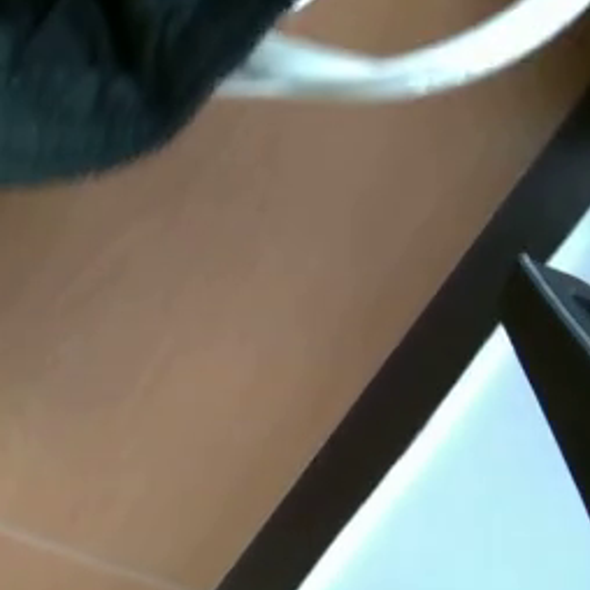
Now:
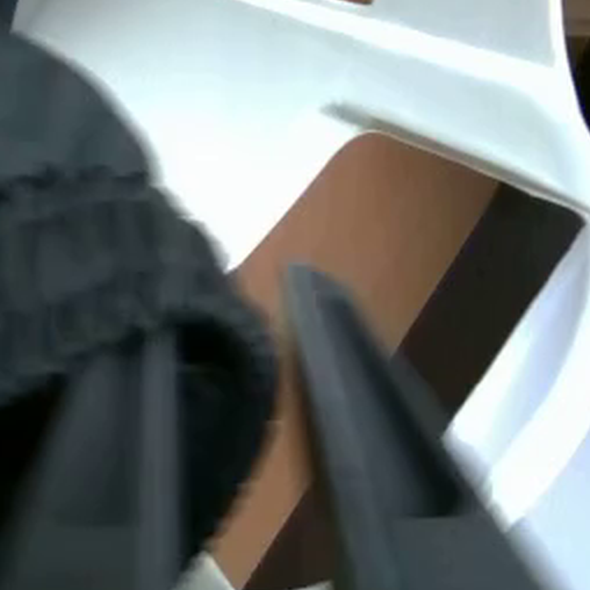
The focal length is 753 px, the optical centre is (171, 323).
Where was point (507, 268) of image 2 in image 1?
[584, 155]
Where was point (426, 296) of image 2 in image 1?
[504, 183]
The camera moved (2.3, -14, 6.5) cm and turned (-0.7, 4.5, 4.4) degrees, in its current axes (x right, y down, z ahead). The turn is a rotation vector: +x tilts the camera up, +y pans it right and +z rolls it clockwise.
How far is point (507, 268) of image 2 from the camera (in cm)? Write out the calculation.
Same point in image 1: (584, 155)
Lens distortion: small
Without the rotation = (584, 155) rotated by (0.7, -4.5, -4.4) degrees = (498, 124)
Parallax in y = 124 − 268 = -144 px
Pixels from centre = 124 − 323 = -199 px
Depth = (focal length × move down − pixels from centre × move ahead) ÷ parallax = (753 × (-14) − (-199) × 6.5) ÷ (-144) = (-10542 − (-1293.5)) ÷ (-144) = -9248.5 ÷ (-144) = 64.2 cm
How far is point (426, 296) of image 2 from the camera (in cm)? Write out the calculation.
Same point in image 1: (504, 183)
Lens distortion: small
Without the rotation = (504, 183) rotated by (0.7, -4.5, -4.4) degrees = (425, 156)
Parallax in y = 156 − 296 = -140 px
Pixels from centre = 156 − 323 = -167 px
Depth = (focal length × move down − pixels from centre × move ahead) ÷ parallax = (753 × (-14) − (-167) × 6.5) ÷ (-140) = (-10542 − (-1085.5)) ÷ (-140) = -9456.5 ÷ (-140) = 67.5 cm
